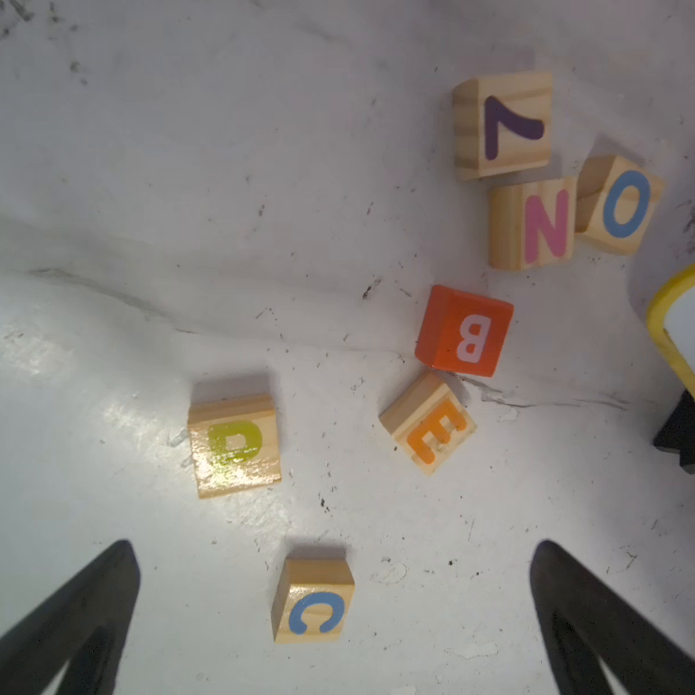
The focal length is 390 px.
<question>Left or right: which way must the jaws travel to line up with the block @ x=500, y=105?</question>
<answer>right</answer>
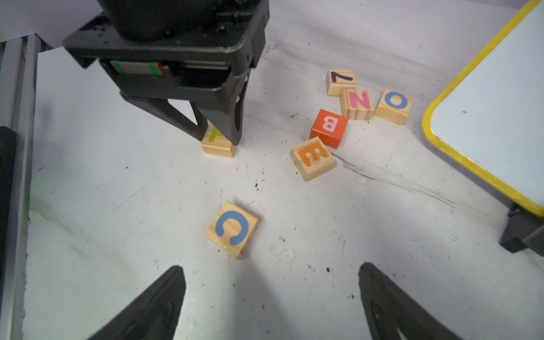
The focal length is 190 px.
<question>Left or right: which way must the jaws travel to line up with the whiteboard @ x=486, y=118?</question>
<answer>right</answer>
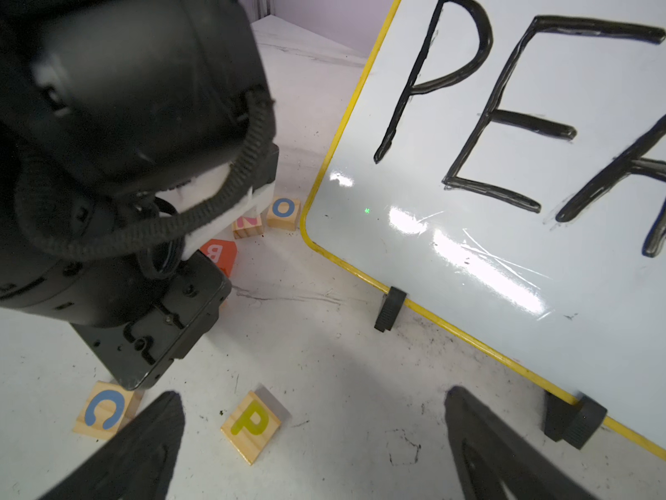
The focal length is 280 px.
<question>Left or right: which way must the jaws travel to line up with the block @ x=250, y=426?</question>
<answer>left</answer>
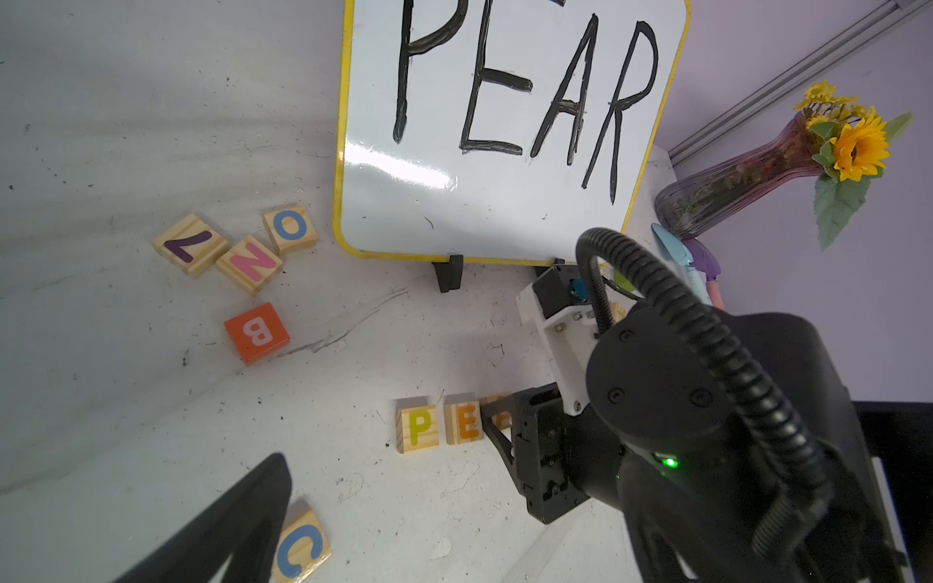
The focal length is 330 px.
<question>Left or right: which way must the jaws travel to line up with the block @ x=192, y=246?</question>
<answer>left</answer>
